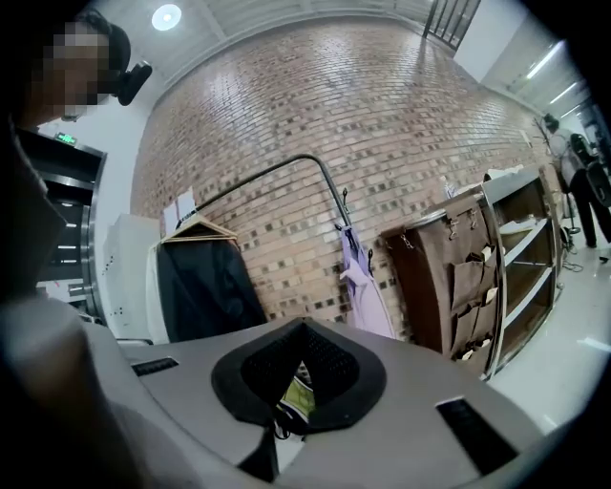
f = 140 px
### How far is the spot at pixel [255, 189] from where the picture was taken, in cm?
Its depth is about 93.0 centimetres.

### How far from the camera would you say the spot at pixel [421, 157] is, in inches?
I'd say 30.0 inches.

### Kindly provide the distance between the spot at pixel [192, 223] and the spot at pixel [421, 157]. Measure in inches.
About 61.1 inches, straight-line.

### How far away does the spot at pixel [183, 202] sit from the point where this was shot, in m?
It's about 1.039 metres away.

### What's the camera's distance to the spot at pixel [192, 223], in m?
0.702 metres from the camera.

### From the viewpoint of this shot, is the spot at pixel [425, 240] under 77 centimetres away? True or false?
True.

